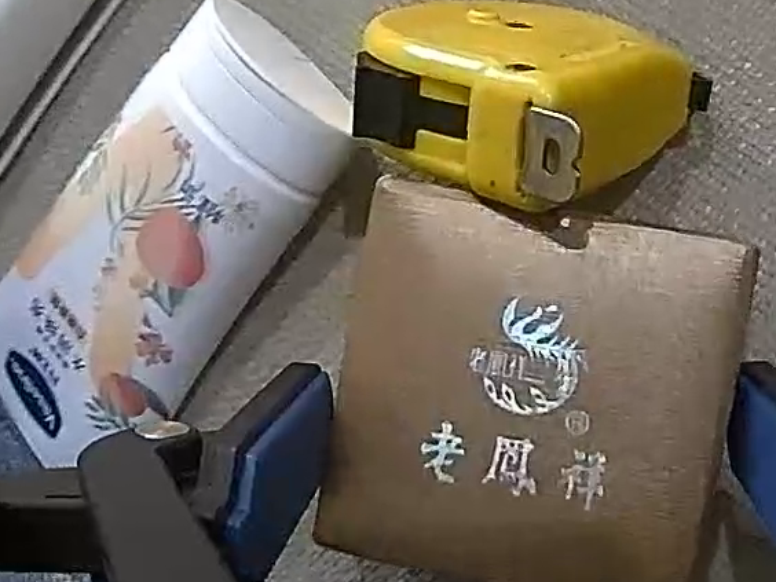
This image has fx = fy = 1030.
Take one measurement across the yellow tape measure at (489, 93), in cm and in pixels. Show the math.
True size ≈ 5.1 cm
Edges: (356, 57), (669, 144)
Apparent size = √((669 − 356)² + (144 − 57)²) = 325 px
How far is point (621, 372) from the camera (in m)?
0.140
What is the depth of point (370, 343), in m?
0.145
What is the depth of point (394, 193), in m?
0.151
